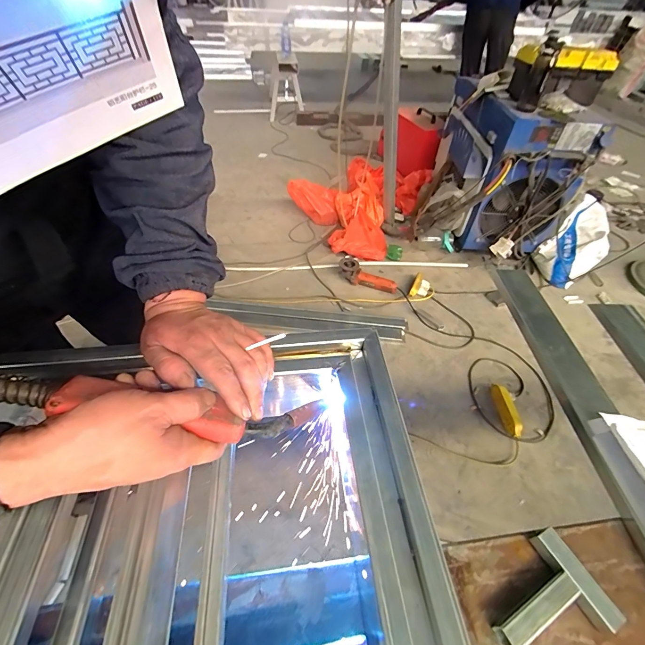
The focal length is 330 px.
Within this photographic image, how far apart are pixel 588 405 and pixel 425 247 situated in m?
1.452

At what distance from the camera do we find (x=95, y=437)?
226 millimetres

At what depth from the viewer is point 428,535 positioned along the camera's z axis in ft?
0.863

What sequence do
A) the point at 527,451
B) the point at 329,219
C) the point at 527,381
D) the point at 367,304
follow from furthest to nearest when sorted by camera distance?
the point at 329,219
the point at 367,304
the point at 527,381
the point at 527,451

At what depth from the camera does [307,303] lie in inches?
59.54

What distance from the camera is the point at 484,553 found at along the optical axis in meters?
0.341

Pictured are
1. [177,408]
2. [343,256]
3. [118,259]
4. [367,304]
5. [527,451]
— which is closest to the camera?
[177,408]

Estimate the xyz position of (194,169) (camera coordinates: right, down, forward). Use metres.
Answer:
(-0.130, -0.155, 0.342)

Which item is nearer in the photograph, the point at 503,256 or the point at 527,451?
the point at 527,451

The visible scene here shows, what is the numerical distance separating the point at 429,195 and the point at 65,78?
2027 mm

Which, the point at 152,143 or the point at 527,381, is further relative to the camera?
the point at 527,381

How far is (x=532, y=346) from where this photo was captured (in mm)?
514

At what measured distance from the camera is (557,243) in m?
1.581

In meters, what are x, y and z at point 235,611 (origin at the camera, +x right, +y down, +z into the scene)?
(-0.080, 0.265, 0.302)

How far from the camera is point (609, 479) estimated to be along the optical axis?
1.274 feet

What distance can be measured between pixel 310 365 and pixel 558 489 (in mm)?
1044

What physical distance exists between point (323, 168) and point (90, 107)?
2.474 metres

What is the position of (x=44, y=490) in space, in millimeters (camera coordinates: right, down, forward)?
(-183, 110, 219)

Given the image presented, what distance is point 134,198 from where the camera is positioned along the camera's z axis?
1.050ft

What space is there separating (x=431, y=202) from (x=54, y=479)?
1.933 metres

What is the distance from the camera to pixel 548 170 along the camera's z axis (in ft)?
4.492

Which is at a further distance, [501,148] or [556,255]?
[556,255]

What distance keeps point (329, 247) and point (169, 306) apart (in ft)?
4.910
